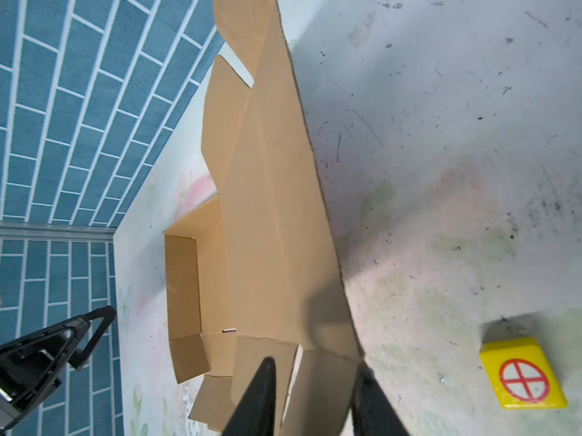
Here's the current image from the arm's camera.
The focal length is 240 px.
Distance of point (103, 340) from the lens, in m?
0.679 metres
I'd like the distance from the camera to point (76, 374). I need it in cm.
61.4 centimetres
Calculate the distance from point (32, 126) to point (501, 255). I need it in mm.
720 millimetres
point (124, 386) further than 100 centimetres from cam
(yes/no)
no
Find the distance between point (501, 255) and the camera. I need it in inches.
5.9 inches
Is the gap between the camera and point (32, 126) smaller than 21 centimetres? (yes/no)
no
